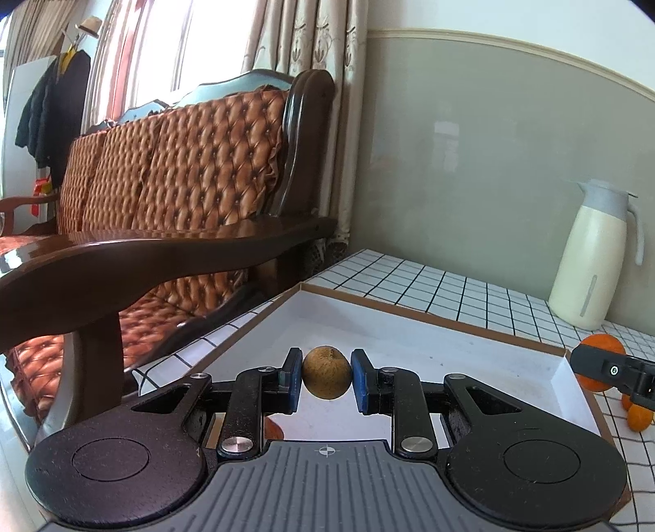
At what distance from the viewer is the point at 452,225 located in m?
0.620

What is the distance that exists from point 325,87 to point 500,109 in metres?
0.381

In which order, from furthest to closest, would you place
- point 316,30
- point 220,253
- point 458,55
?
point 316,30
point 458,55
point 220,253

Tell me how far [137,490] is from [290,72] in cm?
78.2

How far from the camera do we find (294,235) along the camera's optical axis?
517mm

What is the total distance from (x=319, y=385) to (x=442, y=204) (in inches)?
23.41

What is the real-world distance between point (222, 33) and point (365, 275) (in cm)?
108.9

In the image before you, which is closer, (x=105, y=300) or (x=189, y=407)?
(x=189, y=407)

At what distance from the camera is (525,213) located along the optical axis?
53.3 cm

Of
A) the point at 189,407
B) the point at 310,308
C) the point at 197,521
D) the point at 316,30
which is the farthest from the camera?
the point at 316,30

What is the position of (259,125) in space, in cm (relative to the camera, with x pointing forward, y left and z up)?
(56.2, 14.1, 32.5)

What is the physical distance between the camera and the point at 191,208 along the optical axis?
633 millimetres

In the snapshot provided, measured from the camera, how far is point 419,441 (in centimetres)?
6.1

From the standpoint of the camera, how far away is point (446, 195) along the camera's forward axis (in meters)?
0.608

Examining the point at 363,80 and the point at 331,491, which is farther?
the point at 363,80

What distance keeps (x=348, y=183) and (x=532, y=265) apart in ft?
1.477

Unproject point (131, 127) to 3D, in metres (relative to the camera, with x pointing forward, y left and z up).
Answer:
(0.801, 0.685, 0.543)

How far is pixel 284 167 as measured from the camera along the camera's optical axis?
56.8 cm

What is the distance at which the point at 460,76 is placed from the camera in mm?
510

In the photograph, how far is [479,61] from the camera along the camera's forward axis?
0.477 meters

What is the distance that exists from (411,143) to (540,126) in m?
0.301

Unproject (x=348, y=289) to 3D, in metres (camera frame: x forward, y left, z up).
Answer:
(0.469, -0.032, -0.011)

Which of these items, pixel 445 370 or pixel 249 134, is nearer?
pixel 445 370
